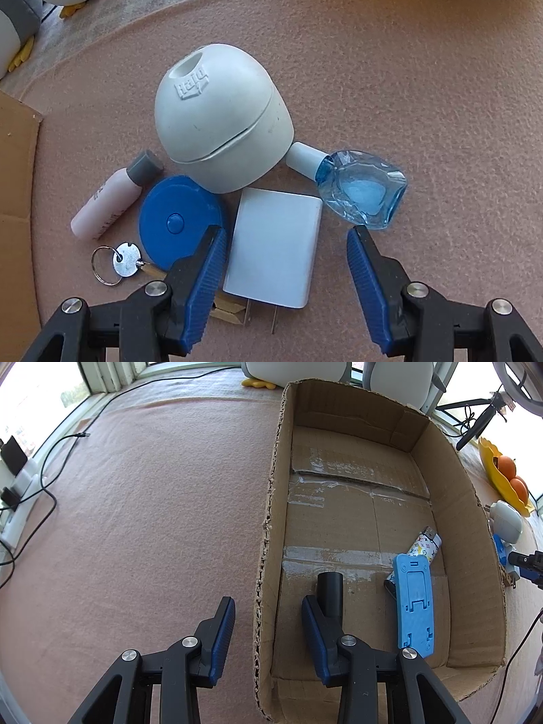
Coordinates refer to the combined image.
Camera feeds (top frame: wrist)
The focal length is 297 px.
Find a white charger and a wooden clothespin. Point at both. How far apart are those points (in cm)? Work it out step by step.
White charger: pixel (273, 247), depth: about 11.3 cm
Wooden clothespin: pixel (227, 312), depth: about 12.0 cm
Gap across the image: about 4.1 cm
Depth gap = 12.0 - 11.3 = 0.7 cm
Straight-line distance = sqrt(gap across the image^2 + depth gap^2) = sqrt(4.1^2 + 0.7^2) = 4.2 cm
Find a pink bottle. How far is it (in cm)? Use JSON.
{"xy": [112, 199], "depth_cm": 14.4}
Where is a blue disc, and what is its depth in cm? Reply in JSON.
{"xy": [179, 221], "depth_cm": 13.5}
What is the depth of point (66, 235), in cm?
16.3
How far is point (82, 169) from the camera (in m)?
0.175
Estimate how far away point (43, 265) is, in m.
0.160
